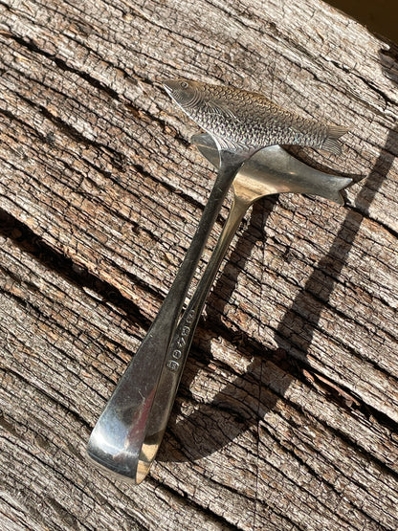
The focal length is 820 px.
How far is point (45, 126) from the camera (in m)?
0.298
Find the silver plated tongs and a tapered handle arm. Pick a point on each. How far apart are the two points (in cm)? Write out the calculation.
Silver plated tongs: at (173, 341), depth ≈ 26.3 cm
Tapered handle arm: at (150, 354), depth ≈ 25.2 cm
Gap across the image ≈ 0.7 cm
Depth gap = 26.3 − 25.2 = 1.1 cm
Distance = √(gap across the image² + depth gap²) = √(0.7² + 1.1²) = 1.3 cm
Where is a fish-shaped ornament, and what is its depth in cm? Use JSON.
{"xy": [250, 120], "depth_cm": 27.3}
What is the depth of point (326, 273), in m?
0.286
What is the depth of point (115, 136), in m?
0.298
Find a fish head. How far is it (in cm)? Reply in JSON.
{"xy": [185, 93], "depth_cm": 27.8}
